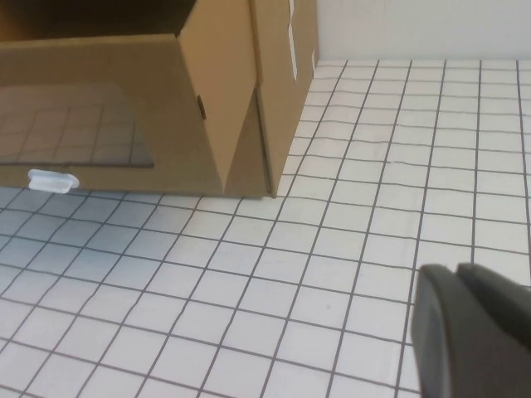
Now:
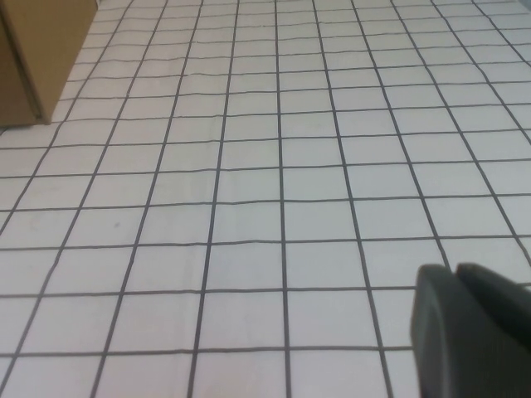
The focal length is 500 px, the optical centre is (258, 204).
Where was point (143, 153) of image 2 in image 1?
[349, 240]
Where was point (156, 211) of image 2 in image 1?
[359, 300]
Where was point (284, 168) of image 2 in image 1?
hidden
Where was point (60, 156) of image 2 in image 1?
[284, 231]
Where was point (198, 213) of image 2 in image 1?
[395, 311]
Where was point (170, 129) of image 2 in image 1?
[372, 219]
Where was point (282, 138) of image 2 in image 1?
[475, 247]
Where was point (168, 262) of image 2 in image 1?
[369, 353]
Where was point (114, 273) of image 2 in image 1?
[326, 352]
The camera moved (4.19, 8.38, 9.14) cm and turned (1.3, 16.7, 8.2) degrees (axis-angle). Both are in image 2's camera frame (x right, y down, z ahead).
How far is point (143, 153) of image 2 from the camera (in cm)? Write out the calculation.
In image 1: (349, 240)
Lens distortion: small
Without the rotation = (349, 240) rotated by (-1.3, -16.7, -8.2) degrees = (208, 248)
Parallax in y = 248 - 153 = 95 px
Pixels from centre = 248 - 204 = 44 px
Depth = (focal length * move down - pixels from centre * move ahead) / parallax = (500 * 8.38 - 44 * 9.14) / 95 = (4190 - 402.16) / 95 = 3787.84 / 95 = 39.9 cm
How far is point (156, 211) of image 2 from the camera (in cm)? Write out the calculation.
In image 1: (359, 300)
Lens distortion: small
Without the rotation = (359, 300) rotated by (-1.3, -16.7, -8.2) degrees = (226, 305)
Parallax in y = 305 - 211 = 94 px
Pixels from centre = 305 - 204 = 101 px
Depth = (focal length * move down - pixels from centre * move ahead) / parallax = (500 * 8.38 - 101 * 9.14) / 94 = (4190 - 923.14) / 94 = 3266.86 / 94 = 34.8 cm
